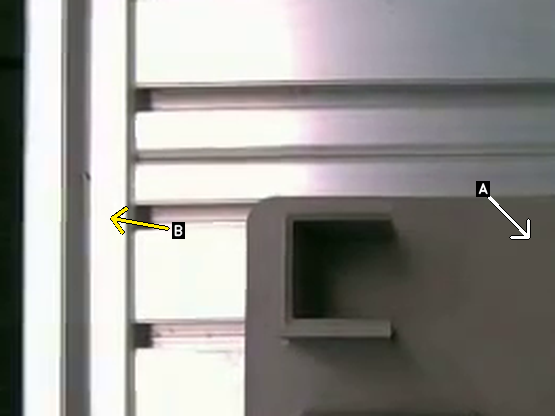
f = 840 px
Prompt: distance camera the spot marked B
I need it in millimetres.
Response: 294

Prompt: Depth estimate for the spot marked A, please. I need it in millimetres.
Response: 269

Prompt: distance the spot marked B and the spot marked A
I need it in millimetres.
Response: 139

